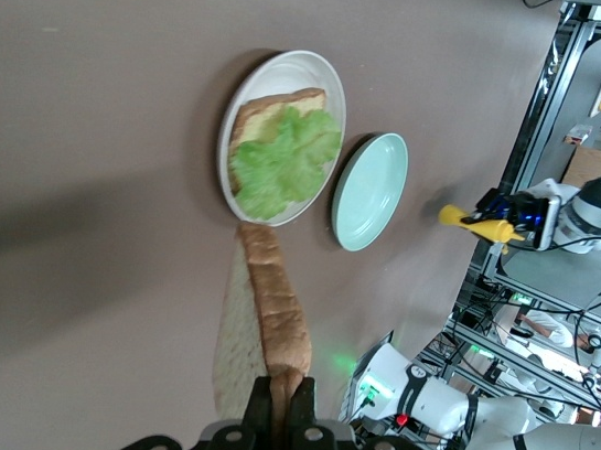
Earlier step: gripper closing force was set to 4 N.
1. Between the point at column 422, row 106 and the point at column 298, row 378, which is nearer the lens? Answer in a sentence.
Out of the point at column 298, row 378 and the point at column 422, row 106, closest to the camera is the point at column 298, row 378.
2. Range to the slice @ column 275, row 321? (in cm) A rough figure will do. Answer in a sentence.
Relative to the camera, the slice @ column 275, row 321 sits at a depth of 17 centimetres.
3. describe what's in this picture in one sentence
A gripper holds a slice of bread over a table with a white plate of bread topped with green lettuce and an empty light teal dish, with robot arms and metal framing off to the right.
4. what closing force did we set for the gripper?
4 N
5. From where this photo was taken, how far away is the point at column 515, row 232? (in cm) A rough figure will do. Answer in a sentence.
The depth of the point at column 515, row 232 is 91 centimetres.
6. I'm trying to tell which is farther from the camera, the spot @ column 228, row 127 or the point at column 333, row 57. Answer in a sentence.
Given the spot @ column 228, row 127 and the point at column 333, row 57, the farther one from the lens is the point at column 333, row 57.
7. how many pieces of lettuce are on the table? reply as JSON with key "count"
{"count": 1}
